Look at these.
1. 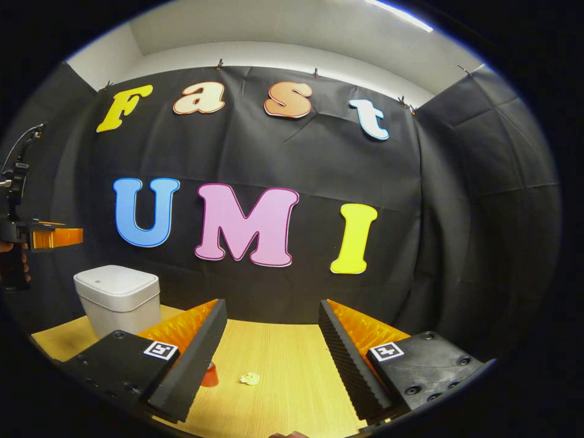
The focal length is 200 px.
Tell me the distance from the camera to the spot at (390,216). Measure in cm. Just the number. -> 72.7
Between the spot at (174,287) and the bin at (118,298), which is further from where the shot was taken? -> spot at (174,287)
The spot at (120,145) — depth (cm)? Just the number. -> 53.8
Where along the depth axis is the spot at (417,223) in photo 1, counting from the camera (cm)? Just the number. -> 75.5
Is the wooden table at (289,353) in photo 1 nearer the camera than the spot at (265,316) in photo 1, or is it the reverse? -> wooden table at (289,353) in photo 1
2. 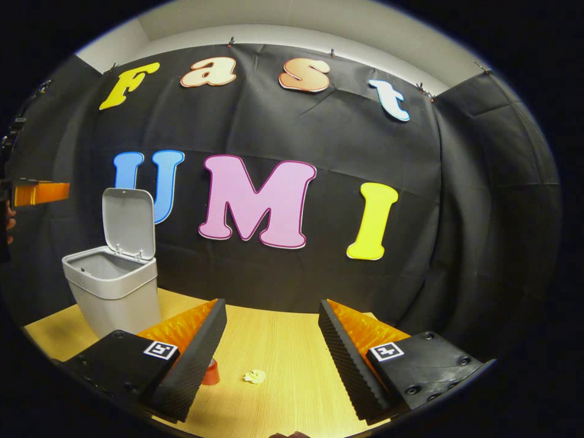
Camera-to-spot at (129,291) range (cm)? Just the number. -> 25.5
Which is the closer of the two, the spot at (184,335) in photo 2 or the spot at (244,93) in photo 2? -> spot at (184,335) in photo 2
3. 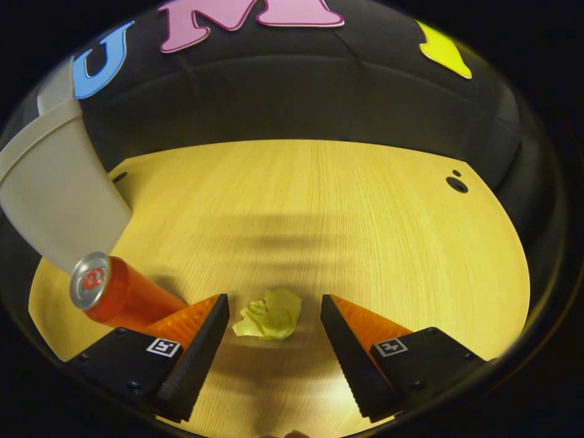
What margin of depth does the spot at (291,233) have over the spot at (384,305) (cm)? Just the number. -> 6.9
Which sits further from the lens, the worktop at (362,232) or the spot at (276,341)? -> worktop at (362,232)
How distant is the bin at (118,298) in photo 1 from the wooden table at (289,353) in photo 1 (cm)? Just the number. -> 55.7
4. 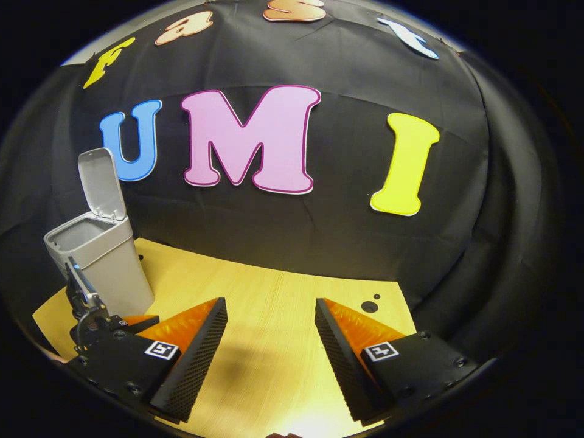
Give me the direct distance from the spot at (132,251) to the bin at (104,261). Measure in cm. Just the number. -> 9.5
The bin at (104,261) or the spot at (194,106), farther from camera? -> spot at (194,106)
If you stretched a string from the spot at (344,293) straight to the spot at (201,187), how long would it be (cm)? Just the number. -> 56.1
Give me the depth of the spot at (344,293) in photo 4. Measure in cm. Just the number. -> 56.0
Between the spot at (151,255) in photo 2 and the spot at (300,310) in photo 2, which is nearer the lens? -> spot at (151,255) in photo 2
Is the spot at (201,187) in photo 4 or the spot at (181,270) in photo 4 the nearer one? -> spot at (201,187) in photo 4
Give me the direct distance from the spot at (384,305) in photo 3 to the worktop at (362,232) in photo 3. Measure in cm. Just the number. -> 10.5
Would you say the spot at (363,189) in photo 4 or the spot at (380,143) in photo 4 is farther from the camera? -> spot at (363,189) in photo 4
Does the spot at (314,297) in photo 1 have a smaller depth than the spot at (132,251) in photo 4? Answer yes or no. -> No
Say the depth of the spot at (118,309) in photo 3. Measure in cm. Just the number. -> 7.3
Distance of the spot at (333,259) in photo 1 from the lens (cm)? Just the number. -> 70.2
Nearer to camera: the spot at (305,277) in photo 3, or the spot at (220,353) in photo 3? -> spot at (220,353) in photo 3
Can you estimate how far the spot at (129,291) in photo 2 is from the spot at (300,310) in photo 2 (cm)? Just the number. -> 61.2
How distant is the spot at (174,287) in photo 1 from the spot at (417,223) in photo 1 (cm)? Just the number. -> 109.6
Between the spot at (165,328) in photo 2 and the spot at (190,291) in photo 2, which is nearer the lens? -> spot at (165,328) in photo 2
